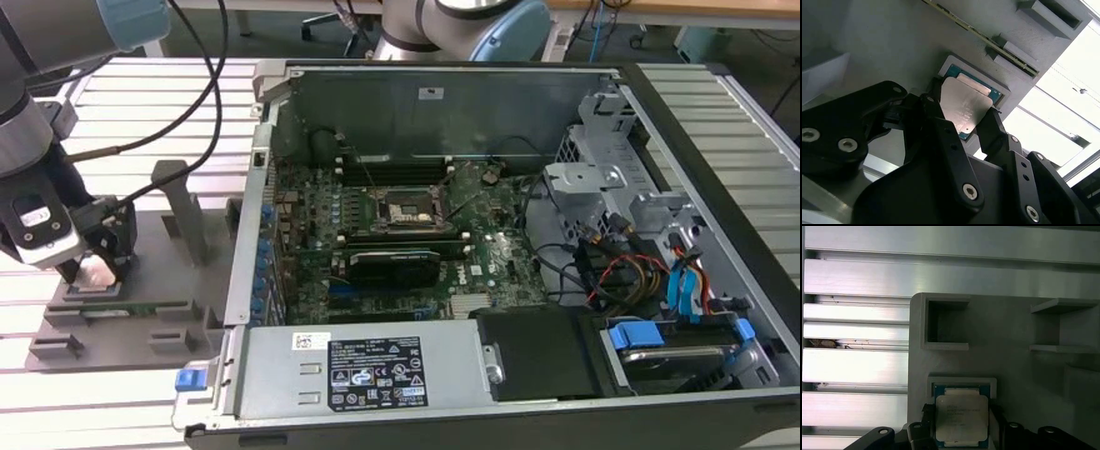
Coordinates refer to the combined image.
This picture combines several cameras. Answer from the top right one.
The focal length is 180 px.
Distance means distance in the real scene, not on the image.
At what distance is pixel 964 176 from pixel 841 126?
49 millimetres

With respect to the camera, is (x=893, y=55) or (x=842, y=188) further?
(x=893, y=55)

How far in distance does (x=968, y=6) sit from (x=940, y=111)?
0.253 ft

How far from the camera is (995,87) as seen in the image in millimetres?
143

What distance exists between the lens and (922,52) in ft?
0.467

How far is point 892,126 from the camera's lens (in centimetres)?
10.3

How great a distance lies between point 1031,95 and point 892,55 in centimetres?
12.4

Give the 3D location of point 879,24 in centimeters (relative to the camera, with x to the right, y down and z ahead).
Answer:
(-5.1, -6.3, 13.3)

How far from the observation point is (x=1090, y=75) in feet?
0.510

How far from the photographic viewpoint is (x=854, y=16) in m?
0.132

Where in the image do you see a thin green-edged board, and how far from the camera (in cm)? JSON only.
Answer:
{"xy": [983, 38], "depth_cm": 10.7}

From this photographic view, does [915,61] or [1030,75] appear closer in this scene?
[1030,75]

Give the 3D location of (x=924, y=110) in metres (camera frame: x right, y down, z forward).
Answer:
(-0.014, 0.000, 0.100)

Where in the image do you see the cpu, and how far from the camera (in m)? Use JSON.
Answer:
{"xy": [966, 104], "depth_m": 0.142}

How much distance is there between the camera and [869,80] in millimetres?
154

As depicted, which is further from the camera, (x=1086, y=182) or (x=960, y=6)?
(x=1086, y=182)

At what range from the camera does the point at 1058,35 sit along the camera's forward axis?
0.407 ft

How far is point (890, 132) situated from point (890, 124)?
8.2 cm

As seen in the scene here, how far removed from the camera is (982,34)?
134mm
